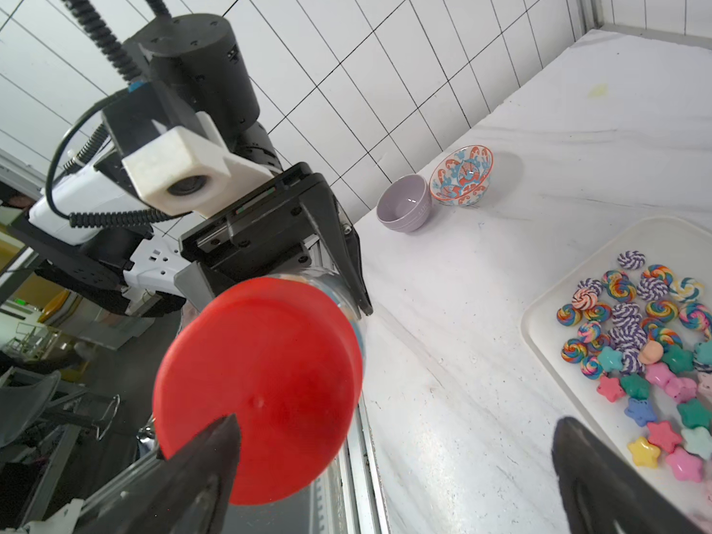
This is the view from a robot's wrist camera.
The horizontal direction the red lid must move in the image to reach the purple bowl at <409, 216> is right.
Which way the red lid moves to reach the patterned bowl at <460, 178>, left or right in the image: right.
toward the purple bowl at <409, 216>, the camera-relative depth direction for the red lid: farther
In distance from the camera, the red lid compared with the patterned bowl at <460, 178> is closer.
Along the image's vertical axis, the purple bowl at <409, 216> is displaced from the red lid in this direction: up.
